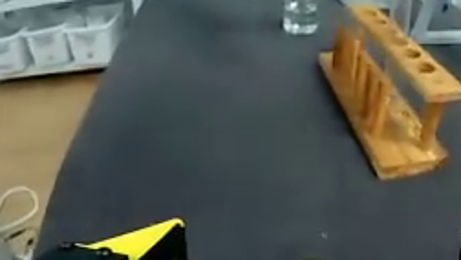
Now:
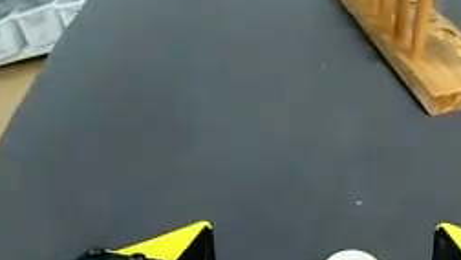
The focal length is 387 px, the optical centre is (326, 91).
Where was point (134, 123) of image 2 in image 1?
[168, 169]
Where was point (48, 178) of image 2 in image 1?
[104, 204]
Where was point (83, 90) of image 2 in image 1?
[123, 138]
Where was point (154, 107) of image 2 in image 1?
[182, 158]
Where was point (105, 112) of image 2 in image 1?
[144, 158]
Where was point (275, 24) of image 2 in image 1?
[273, 96]
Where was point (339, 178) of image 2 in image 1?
[310, 218]
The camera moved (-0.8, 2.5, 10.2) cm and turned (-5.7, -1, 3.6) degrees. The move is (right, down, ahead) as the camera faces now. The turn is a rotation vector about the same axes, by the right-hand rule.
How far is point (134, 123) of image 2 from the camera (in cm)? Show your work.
In image 1: (168, 169)
Lens distortion: too large to triangulate
Estimated depth: about 22.7 cm
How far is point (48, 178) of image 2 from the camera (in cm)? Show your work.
In image 1: (104, 204)
Lens distortion: too large to triangulate
Estimated depth: about 18.3 cm
